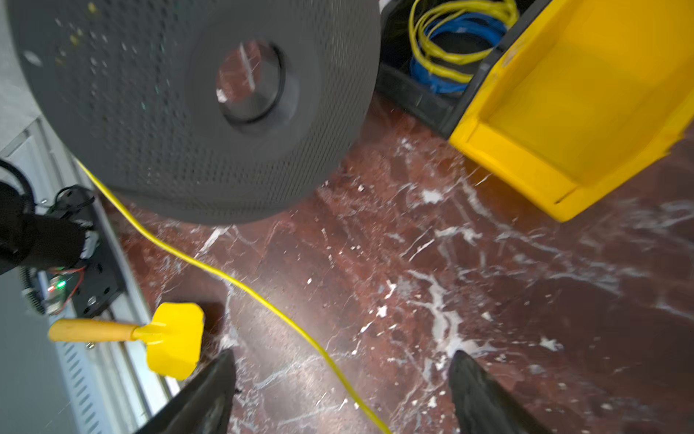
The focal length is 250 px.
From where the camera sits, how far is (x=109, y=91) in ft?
0.343

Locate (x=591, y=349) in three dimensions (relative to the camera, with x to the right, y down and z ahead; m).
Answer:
(0.203, 0.104, 0.213)

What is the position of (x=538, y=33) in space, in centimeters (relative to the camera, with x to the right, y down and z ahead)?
(15.5, -13.9, 20.8)

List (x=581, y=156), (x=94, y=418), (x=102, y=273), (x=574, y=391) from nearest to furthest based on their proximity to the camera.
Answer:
(x=574, y=391) < (x=581, y=156) < (x=94, y=418) < (x=102, y=273)

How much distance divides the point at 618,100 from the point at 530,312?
220mm

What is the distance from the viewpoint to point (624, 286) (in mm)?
220

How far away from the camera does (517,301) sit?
0.231 meters

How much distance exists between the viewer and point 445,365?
0.229 m

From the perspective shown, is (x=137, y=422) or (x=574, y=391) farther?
(x=137, y=422)

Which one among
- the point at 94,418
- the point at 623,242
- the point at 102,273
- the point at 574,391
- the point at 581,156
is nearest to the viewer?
the point at 574,391

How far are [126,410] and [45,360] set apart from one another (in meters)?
0.154

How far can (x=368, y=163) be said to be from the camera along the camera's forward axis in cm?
29.6

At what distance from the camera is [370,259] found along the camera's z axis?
266mm

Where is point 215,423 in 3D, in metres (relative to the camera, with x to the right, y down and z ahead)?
(-0.043, 0.063, 0.079)

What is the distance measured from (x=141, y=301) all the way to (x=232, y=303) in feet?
0.437

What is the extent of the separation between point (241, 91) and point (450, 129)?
0.986 ft

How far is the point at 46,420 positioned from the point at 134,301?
16.2cm

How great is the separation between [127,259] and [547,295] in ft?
1.621

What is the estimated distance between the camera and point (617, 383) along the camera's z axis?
0.204 meters

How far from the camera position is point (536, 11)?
214 mm

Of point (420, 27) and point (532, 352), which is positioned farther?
point (420, 27)

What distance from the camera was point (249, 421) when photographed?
247mm

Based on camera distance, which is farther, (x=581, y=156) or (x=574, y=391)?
(x=581, y=156)
